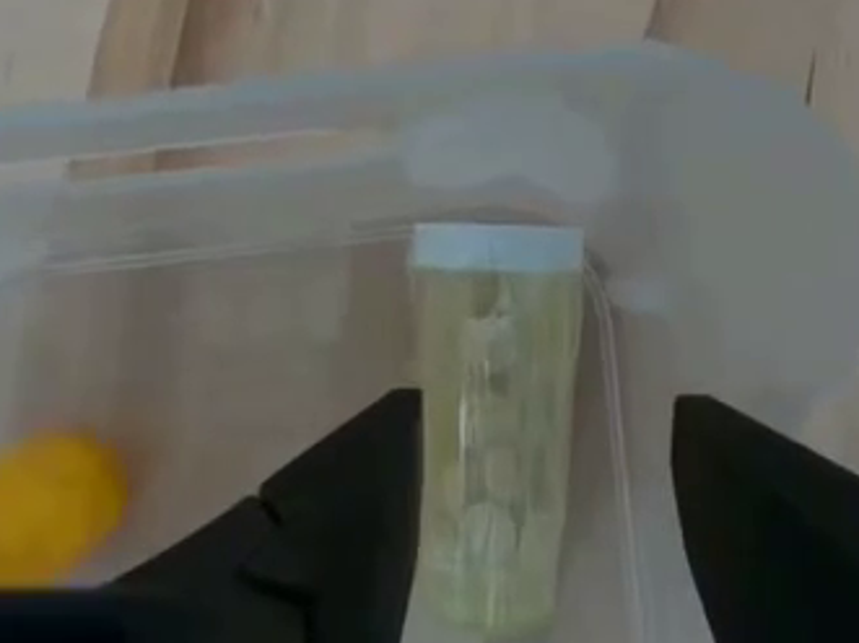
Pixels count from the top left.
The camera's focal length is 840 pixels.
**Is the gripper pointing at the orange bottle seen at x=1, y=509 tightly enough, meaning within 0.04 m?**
no

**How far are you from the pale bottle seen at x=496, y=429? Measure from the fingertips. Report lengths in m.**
0.020 m

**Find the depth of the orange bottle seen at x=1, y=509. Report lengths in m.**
0.114 m

